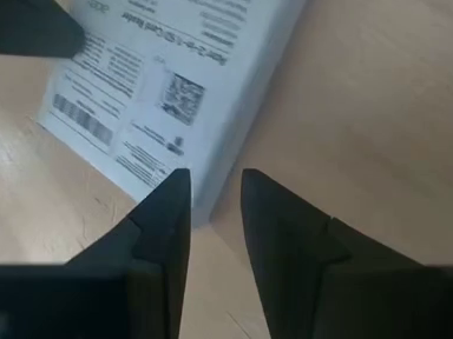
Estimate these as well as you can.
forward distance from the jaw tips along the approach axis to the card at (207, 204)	16 millimetres.
